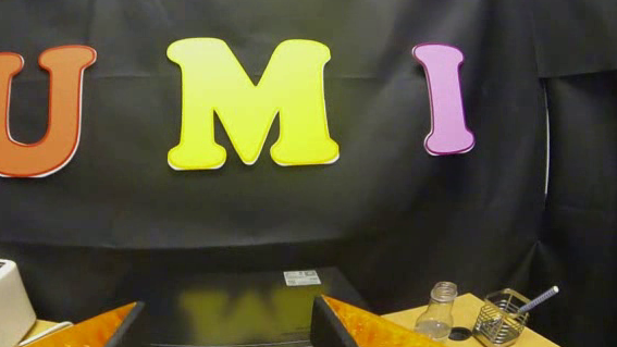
**Which has the lower depth value, the spot at [10, 221] or the spot at [443, 27]?**
The spot at [10, 221]

**What's the spatial distance between the spot at [443, 27] and the spot at [230, 222], in millimeters? Roughly is fine.**
Approximately 714 millimetres

**Pick the nearer of the spot at [307, 203] and the spot at [341, 323].**
The spot at [341, 323]

**If I'm looking through this camera, how far away is the spot at [68, 140], in millimeters? Roughly is fine.**
Approximately 519 millimetres

**Can you tell how far the spot at [242, 136] is from the camera, in millimeters? Roughly is fine.**
Approximately 628 millimetres

**The spot at [341, 323] and the spot at [68, 140]: distance, in millimeters? Roughly is fine.**
Approximately 611 millimetres

**The spot at [10, 221] is how far from the spot at [307, 203], in millimeters? Roughly is fine.**
Approximately 590 millimetres

